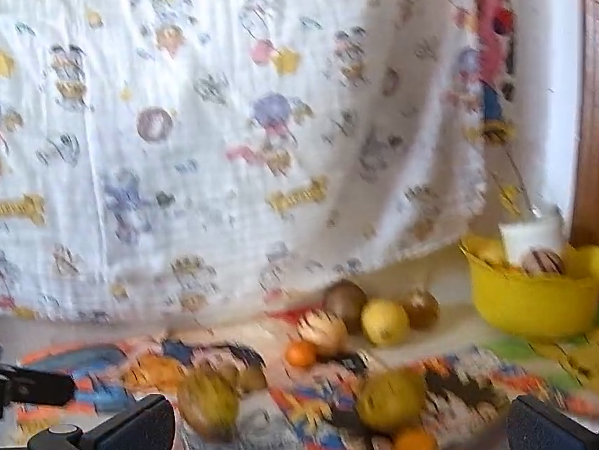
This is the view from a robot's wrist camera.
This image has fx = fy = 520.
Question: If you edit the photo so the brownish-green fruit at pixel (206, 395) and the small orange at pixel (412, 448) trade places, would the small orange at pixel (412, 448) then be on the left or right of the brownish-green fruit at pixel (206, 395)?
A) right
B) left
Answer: B) left

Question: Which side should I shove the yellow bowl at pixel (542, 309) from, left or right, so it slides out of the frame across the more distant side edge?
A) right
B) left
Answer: A) right

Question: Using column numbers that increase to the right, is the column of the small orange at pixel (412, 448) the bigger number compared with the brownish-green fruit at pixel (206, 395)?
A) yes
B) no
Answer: A) yes

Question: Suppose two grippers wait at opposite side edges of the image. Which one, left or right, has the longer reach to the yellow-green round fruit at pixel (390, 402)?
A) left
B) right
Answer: A) left

